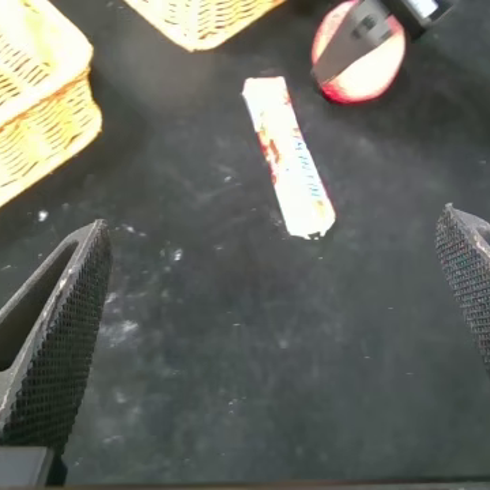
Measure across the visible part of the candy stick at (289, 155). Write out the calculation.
Actual size ~ 3.1 cm
Edges: (267, 163), (308, 149)
Size in the image = sqrt((308 - 267)**2 + (163 - 149)**2) = 43 px
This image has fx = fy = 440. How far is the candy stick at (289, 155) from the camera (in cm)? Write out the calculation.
Depth = focal length * actual size / size in the image = 440 * 3.1 / 43 = 31.7 cm
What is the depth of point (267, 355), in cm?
26.7
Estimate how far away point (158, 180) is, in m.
0.308
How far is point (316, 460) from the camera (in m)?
0.246
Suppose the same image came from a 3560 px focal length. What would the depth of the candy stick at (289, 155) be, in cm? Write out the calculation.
Depth = focal length * actual size / size in the image = 3560 * 3.1 / 43 = 256.7 cm
